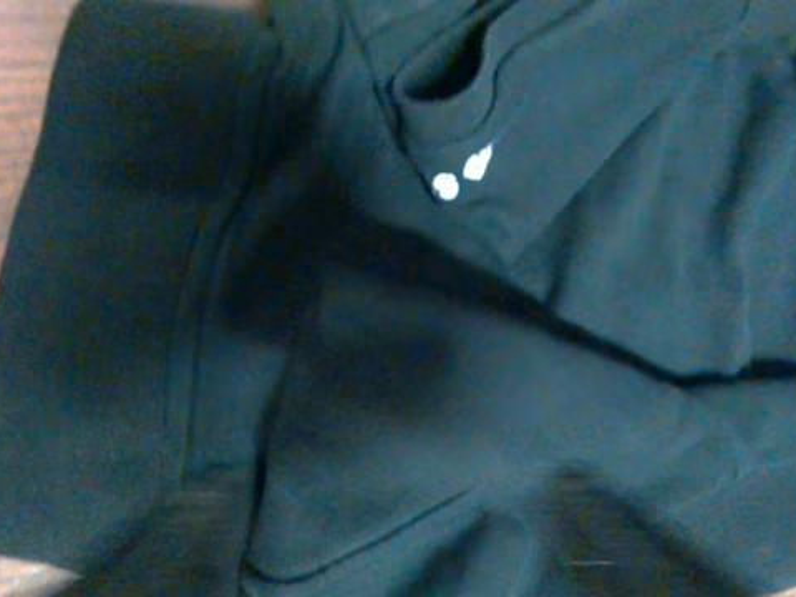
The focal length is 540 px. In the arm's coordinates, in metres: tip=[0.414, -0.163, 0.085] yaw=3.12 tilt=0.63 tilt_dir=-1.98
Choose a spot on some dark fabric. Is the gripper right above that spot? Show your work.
Dark fabric: at (312, 347)
Where the gripper would land: (329, 438)
Gap right in the image ≈ -0.006 m
Gap up in the image ≈ 0.027 m
Image right, in the arm's axes = (cos(yaw), sin(yaw)) = (cos(3.12), sin(3.12)) = (-1.000, 0.022)
Image up, in the arm's axes = (-sin(yaw), cos(yaw)) = (-0.022, -1.000)
Move = gap right × image right + gap up × image up = -0.006 × (-1.000, 0.022) + 0.027 × (-0.022, -1.000) = (0.005, -0.027) m
Goal = tip + move = (0.414, -0.163) + (0.005, -0.027) = (0.419, -0.190) m
Distance to move = √(0.005² + (-0.027)²) = 0.027 m
Lined up (within 0.02 m)? 0.027 ≥ 0.02, so no
